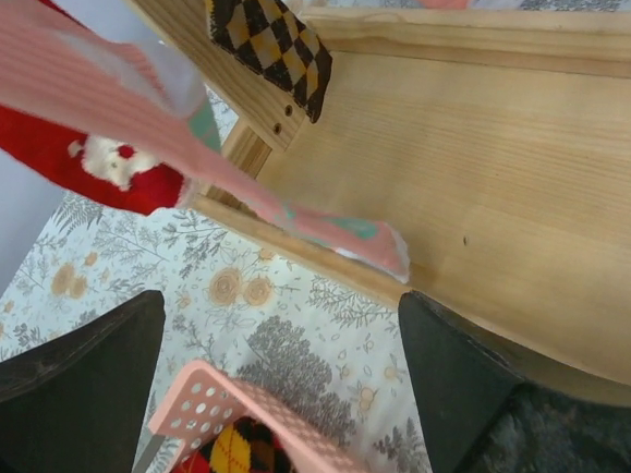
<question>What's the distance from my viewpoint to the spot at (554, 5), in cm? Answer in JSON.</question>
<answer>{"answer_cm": 40.9}</answer>
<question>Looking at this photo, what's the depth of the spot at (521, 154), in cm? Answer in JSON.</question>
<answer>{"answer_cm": 36.3}</answer>
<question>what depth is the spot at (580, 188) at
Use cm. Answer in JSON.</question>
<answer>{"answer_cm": 33.4}</answer>
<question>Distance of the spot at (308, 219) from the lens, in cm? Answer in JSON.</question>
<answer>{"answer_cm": 26.1}</answer>
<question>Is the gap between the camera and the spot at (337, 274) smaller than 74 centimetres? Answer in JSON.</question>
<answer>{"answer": true}</answer>
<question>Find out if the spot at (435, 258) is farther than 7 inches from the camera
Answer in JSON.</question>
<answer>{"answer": true}</answer>
